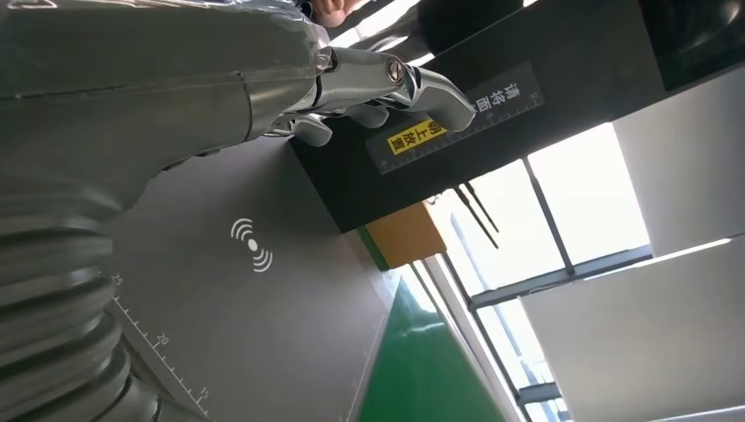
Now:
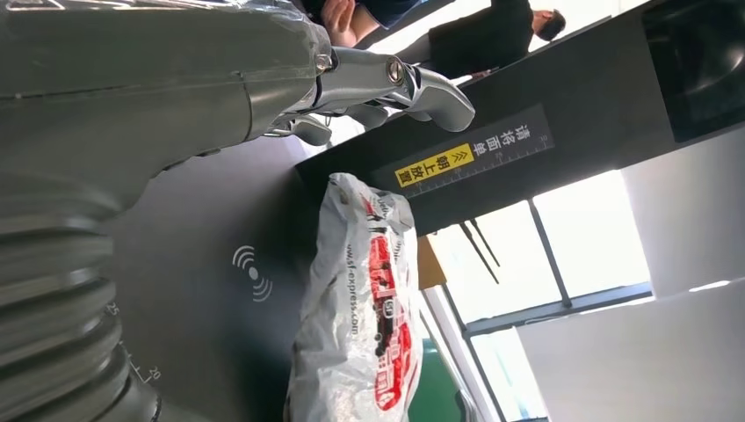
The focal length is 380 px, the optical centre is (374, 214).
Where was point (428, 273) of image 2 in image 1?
[427, 242]
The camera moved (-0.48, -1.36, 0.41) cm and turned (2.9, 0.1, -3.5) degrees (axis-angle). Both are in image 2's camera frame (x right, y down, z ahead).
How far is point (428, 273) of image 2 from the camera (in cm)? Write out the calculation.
Match in image 1: (427, 242)
Lens distortion: small
Corrected for the turn = (427, 242) rotated by (-2.9, -0.1, 3.5) degrees = (424, 265)
Parallax in y = 265 - 273 = -8 px, too small to triangulate
Depth by eye ≈ 66.5 cm
